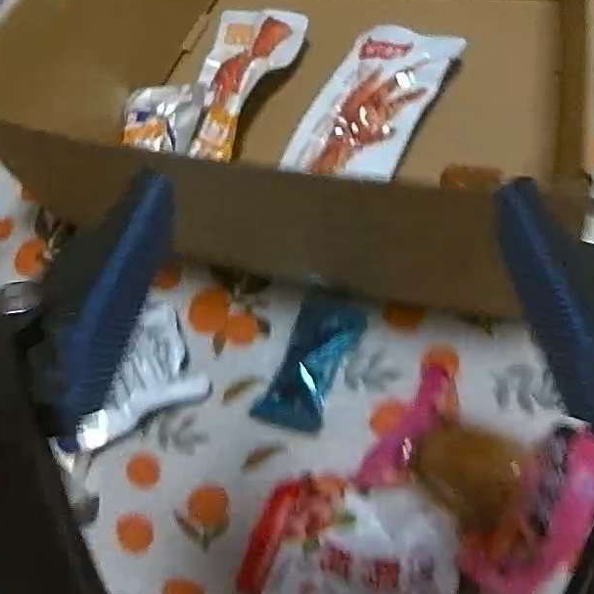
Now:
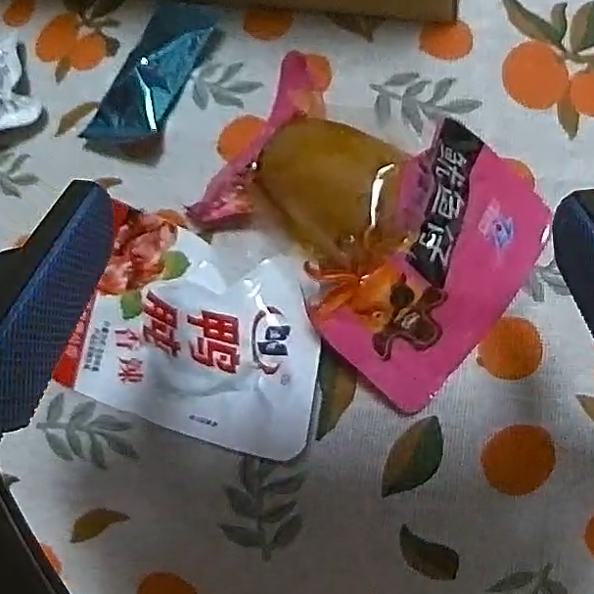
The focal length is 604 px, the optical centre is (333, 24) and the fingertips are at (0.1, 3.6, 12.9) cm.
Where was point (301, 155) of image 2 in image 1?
[450, 456]
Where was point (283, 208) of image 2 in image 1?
[433, 485]
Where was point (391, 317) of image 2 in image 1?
[511, 553]
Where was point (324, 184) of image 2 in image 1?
[467, 475]
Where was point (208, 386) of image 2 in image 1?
out of view
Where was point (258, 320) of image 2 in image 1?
[413, 558]
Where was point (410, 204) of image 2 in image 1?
[528, 482]
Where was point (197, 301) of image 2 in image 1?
[368, 550]
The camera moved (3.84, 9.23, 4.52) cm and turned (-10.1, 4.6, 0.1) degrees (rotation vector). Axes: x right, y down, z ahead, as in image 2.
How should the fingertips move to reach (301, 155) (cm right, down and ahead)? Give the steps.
Same point in image 1: (450, 456)
Lens distortion: too large to triangulate
Depth by eye ≈ 16.4 cm
Right of the camera = (x - centre x) · depth / focal length = (301 - 333) · 16.4 / 604 = -0.9 cm
Down from the camera = (y - centre y) · depth / focal length = (155 - 24) · 16.4 / 604 = 3.6 cm
From the fingertips = (right, down, depth) - fingertips = (-0.9, 3.6, 16.4) - (0.1, 3.6, 12.9) = (-1.0, 0.0, 3.5) cm
Would closing now pinch that exact spot? no
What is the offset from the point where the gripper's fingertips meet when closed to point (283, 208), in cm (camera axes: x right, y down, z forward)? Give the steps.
Same point in image 1: (433, 485)
Lens distortion: too large to triangulate
Depth by eye ≈ 16.9 cm
Right of the camera ≈ -1.4 cm
Down from the camera ≈ 5.3 cm
From the fingertips = (right, down, depth) - fingertips = (-1.4, 5.3, 16.9) - (0.1, 3.6, 12.9) = (-1.5, 1.7, 4.0) cm
Would closing now pinch that exact spot? no
